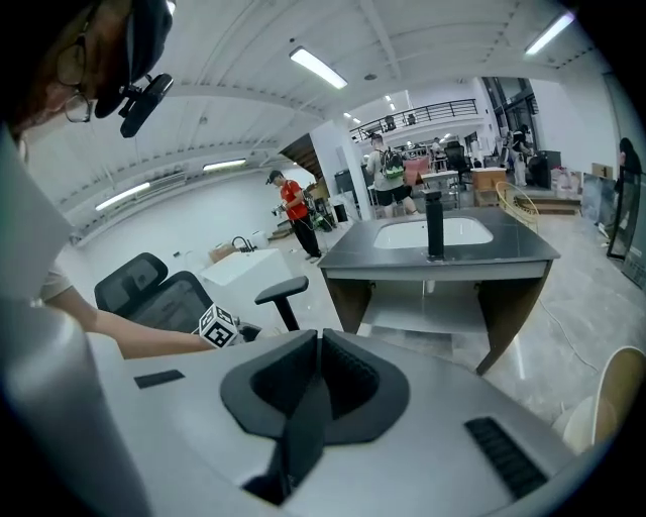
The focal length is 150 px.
**How much further from the lens than point <221, 287> is point <315, 139> in metres?**
roughly 2.3 meters

**For point <210, 228> and point <402, 272>, which is farther from the camera?**
point <210, 228>

**I need to know if point <450, 312> is closer than 1.5 meters to the camera.**
yes

**I want the one farther from the camera, point <185, 253> or point <196, 150>.**
point <185, 253>

**Estimate the distance that separates point <221, 287> and point <315, 139>. Report lengths in metres.**
roughly 4.3 meters

